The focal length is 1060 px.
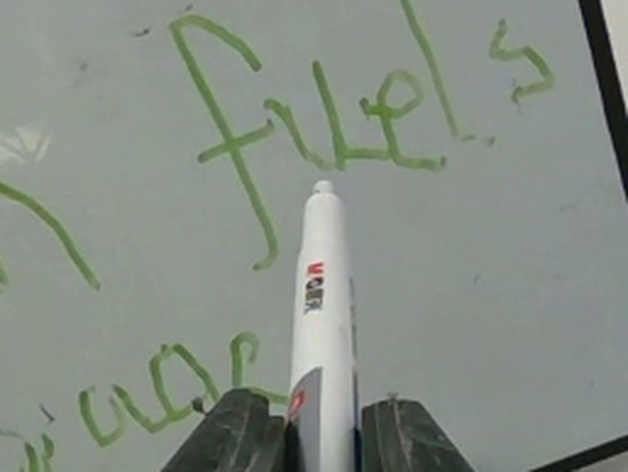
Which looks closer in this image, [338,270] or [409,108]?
[338,270]

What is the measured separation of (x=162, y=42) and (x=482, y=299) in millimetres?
121

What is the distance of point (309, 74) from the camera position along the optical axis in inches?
11.57

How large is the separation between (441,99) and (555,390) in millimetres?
104

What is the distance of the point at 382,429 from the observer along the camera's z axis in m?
0.122

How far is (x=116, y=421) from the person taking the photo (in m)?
0.326

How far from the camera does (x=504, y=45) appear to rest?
0.296m

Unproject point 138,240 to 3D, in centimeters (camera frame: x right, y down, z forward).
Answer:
(-5.0, 0.2, 30.6)

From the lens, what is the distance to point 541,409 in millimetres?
339

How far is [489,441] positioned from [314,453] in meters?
0.230

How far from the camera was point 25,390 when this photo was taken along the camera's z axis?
1.047ft

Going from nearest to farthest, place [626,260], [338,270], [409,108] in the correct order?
[338,270] < [409,108] < [626,260]

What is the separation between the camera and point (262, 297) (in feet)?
1.034

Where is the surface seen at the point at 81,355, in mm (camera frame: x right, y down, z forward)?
(-69, 36, 317)

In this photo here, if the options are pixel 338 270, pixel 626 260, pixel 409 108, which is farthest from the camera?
pixel 626 260

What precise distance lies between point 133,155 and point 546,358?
0.141 metres

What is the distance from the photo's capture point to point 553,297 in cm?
32.3

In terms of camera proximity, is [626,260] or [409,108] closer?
[409,108]

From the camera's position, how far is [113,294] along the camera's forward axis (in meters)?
0.311

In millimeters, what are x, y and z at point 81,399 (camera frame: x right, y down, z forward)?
(-70, 50, 322)

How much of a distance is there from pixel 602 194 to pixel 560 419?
7.7 centimetres

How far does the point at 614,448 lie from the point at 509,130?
118 mm
